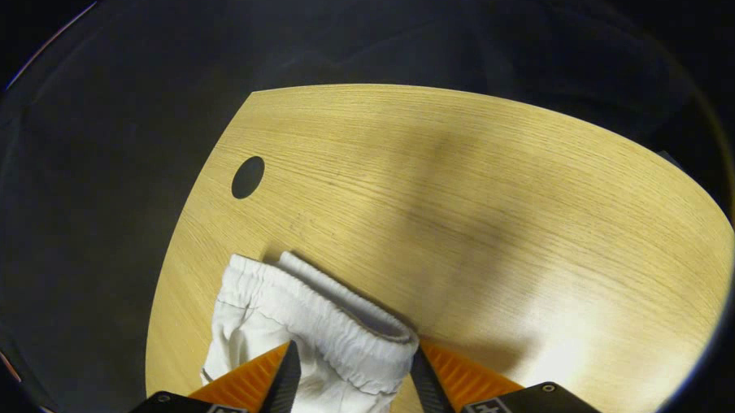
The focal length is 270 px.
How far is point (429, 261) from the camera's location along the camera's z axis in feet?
0.513

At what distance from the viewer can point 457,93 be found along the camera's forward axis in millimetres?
203

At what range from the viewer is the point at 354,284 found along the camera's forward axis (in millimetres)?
171

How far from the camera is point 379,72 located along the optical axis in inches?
17.18

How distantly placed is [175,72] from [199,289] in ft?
1.140

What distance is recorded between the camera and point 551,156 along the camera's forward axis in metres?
0.145

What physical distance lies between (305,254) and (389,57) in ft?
1.432

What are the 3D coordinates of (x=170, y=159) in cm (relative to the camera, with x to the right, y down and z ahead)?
(-29.2, -9.1, 30.6)

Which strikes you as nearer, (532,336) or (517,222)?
(532,336)

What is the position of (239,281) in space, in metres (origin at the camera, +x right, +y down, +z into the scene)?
(-0.095, 0.062, 0.168)

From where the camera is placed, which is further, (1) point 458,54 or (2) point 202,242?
(1) point 458,54

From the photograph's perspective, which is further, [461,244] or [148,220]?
[148,220]

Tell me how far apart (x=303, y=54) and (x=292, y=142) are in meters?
0.265

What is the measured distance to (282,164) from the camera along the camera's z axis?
10.22 inches

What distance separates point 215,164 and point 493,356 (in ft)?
1.360

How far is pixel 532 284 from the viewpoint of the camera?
0.123 m

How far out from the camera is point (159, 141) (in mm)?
277

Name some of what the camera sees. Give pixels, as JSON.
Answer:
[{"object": "trousers", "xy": [328, 367]}, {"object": "gathered waist", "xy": [344, 326]}]
